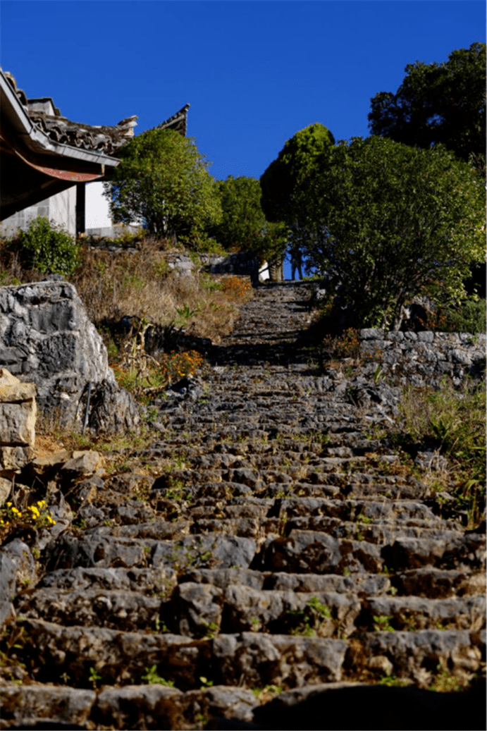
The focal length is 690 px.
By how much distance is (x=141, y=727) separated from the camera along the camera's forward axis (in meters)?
4.12

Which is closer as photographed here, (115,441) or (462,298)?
(115,441)

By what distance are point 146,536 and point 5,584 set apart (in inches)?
55.3

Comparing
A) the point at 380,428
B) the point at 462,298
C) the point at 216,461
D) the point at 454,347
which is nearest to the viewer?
the point at 216,461

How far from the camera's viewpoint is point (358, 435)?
31.3ft

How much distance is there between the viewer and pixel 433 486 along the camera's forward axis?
721 centimetres

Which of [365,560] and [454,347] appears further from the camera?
[454,347]

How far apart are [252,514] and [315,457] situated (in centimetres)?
212

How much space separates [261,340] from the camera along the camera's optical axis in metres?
18.5

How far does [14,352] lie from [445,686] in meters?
8.09

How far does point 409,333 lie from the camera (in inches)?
601

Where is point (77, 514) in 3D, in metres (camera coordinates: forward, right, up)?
(7.03, -1.69, -1.52)

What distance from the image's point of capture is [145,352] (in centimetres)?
1534

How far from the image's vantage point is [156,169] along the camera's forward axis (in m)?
25.4

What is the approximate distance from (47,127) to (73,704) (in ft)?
34.2

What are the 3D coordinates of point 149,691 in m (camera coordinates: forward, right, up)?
(4.31, -0.59, -2.04)

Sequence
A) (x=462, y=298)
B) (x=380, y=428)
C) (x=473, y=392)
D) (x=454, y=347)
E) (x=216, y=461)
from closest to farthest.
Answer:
(x=216, y=461) → (x=380, y=428) → (x=473, y=392) → (x=454, y=347) → (x=462, y=298)

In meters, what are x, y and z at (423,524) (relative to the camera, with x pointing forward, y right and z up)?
(6.25, 1.64, -1.44)

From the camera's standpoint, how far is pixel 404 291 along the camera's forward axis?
16.4 m

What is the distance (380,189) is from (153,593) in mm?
12763

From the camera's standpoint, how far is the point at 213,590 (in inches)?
203

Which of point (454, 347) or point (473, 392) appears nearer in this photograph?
point (473, 392)

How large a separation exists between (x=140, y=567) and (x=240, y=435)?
4059 mm
